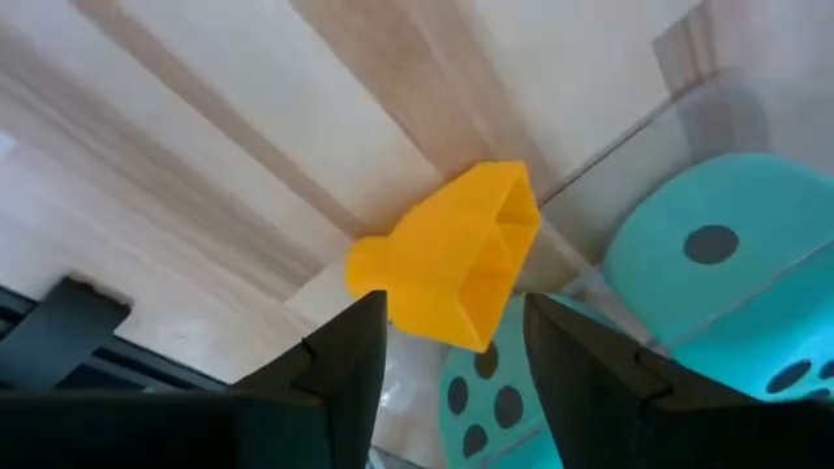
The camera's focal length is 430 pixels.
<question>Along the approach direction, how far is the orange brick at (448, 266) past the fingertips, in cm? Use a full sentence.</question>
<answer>The forward distance from the fingertips along the gripper's pointing direction to the orange brick at (448, 266) is 2.7cm.</answer>
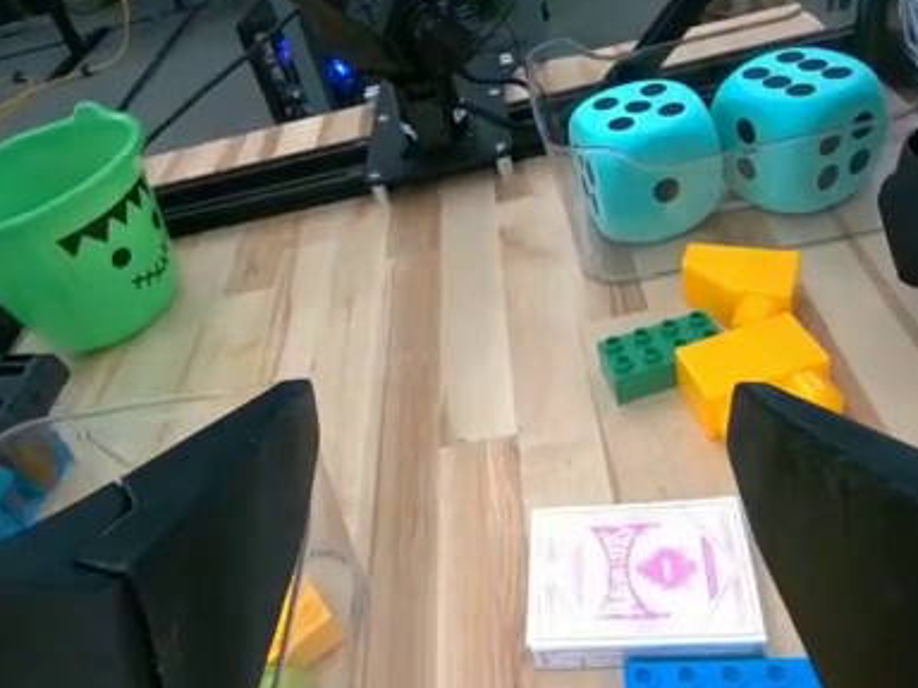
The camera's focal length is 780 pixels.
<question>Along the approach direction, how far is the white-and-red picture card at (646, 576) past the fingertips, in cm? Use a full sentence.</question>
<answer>The forward distance from the fingertips along the gripper's pointing direction to the white-and-red picture card at (646, 576) is 16.4cm.</answer>
